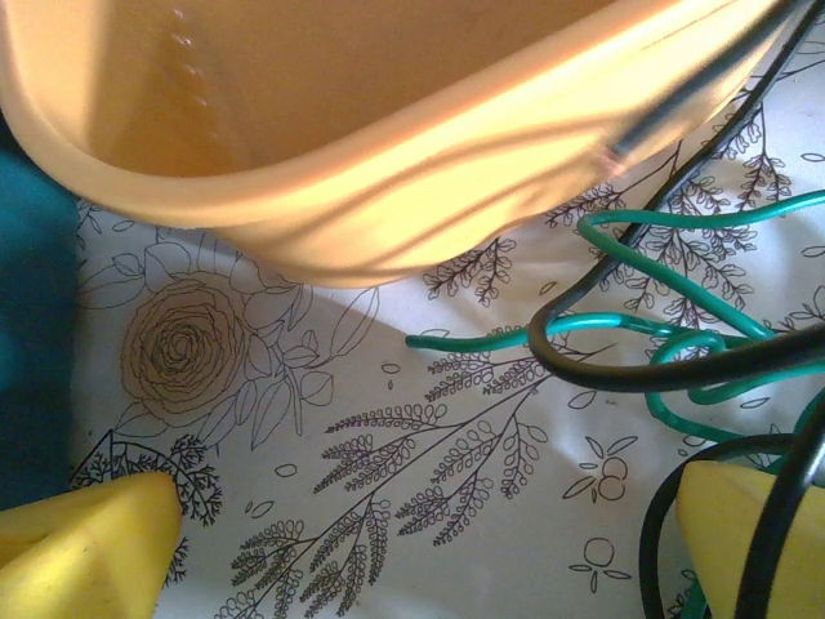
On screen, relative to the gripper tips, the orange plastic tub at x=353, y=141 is higher.
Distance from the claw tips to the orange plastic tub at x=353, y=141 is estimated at 6.4 cm.
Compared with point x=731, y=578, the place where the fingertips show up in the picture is higher.
